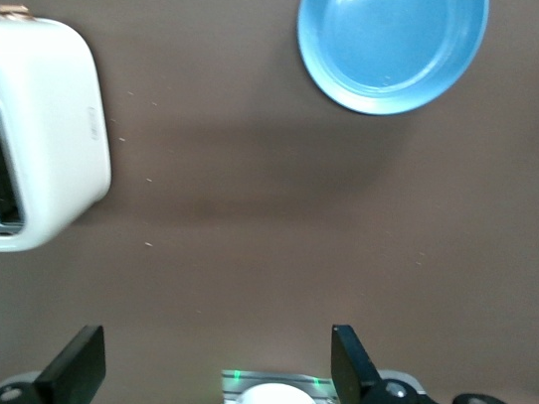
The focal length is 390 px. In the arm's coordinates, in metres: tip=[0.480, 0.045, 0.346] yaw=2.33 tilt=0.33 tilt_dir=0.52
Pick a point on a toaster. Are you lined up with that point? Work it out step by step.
Toaster: pixel (12, 74)
Going straight down, the gripper lands at: (257, 126)
Gap right in the picture ≈ -0.203 m
Gap up in the picture ≈ 0.087 m
Picture right, in the arm's axes = (cos(yaw), sin(yaw)) = (cos(2.33), sin(2.33)) = (-0.688, 0.725)
Picture up, in the arm's axes = (-sin(yaw), cos(yaw)) = (-0.725, -0.688)
Move = gap right · picture right + gap up · picture up = -0.203 · (-0.688, 0.725) + 0.087 · (-0.725, -0.688) = (0.077, -0.207) m
New position = tip + move = (0.480, 0.045) + (0.077, -0.207) = (0.557, -0.162) m
Length of the move = √(0.077² + (-0.207)²) = 0.221 m
Lined up (within 0.02 m)? 0.221 ≥ 0.02, so no
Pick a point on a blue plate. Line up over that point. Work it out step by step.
Blue plate: pixel (394, 15)
Going straight down, the gripper lands at: (257, 126)
Gap right in the picture ≈ 0.154 m
Gap up in the picture ≈ 0.128 m
Picture right, in the arm's axes = (cos(yaw), sin(yaw)) = (cos(2.33), sin(2.33)) = (-0.688, 0.725)
Picture up, in the arm's axes = (-sin(yaw), cos(yaw)) = (-0.725, -0.688)
Move = gap right · picture right + gap up · picture up = 0.154 · (-0.688, 0.725) + 0.128 · (-0.725, -0.688) = (-0.199, 0.024) m
New position = tip + move = (0.480, 0.045) + (-0.199, 0.024) = (0.281, 0.069) m
Length of the move = √((-0.199)² + 0.024²) = 0.200 m
Lined up before moving (within 0.02 m)? 0.200 ≥ 0.02, so no
